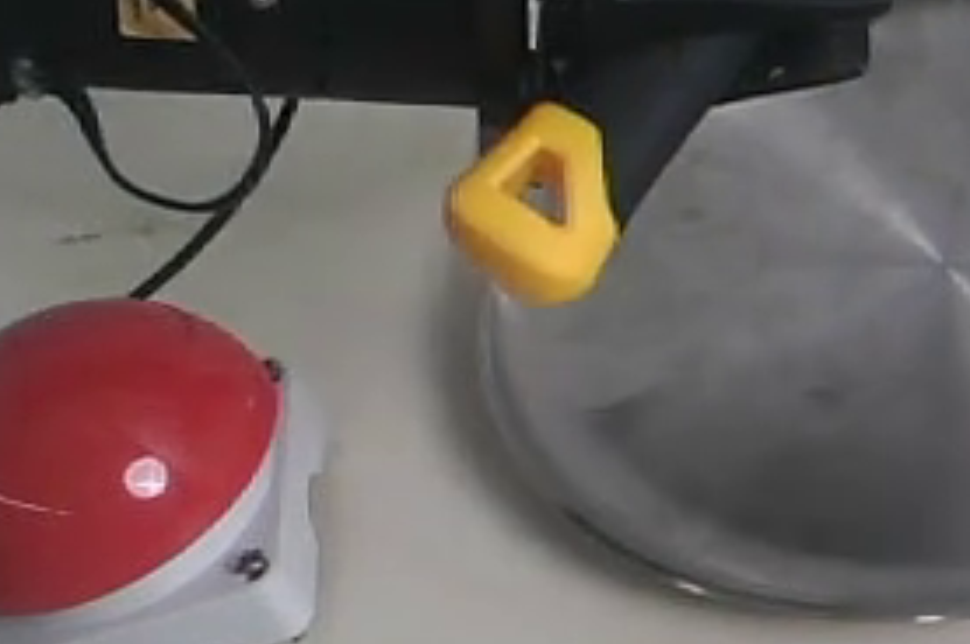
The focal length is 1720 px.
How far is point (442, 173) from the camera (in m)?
0.547
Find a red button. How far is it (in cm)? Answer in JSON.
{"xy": [89, 446], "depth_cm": 37.7}
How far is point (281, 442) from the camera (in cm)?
40.9
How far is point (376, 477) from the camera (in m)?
0.456
